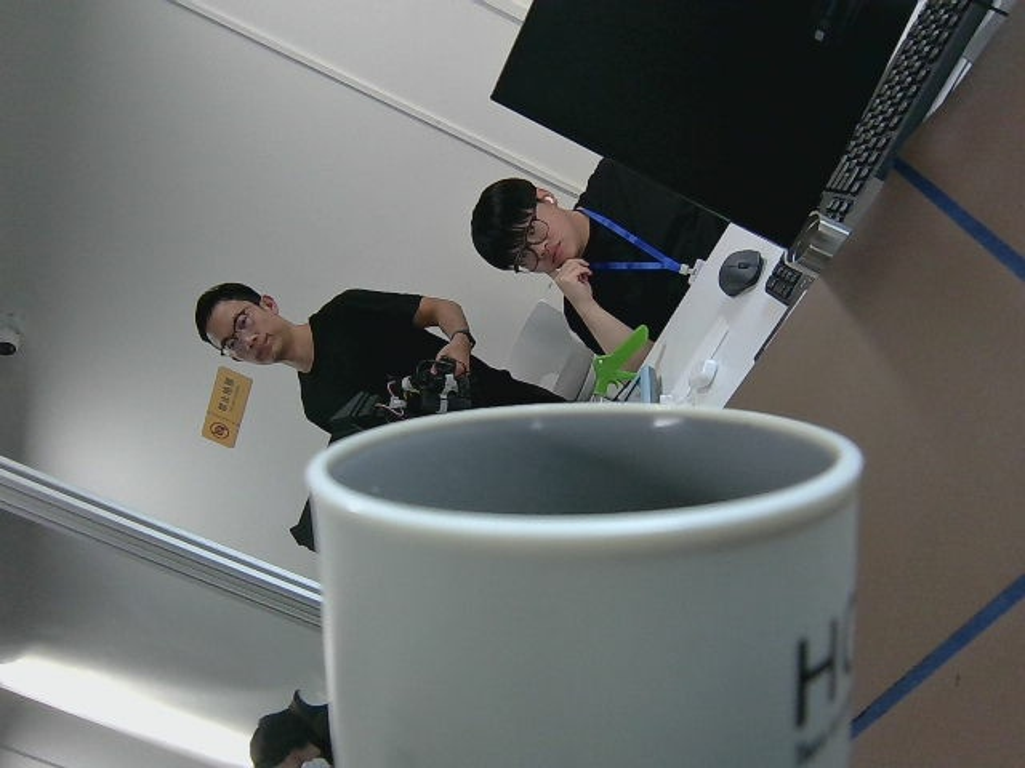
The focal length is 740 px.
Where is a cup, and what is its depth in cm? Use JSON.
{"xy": [594, 623], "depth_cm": 8.6}
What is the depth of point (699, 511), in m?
0.089
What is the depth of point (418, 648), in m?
0.092
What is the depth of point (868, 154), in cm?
89.3
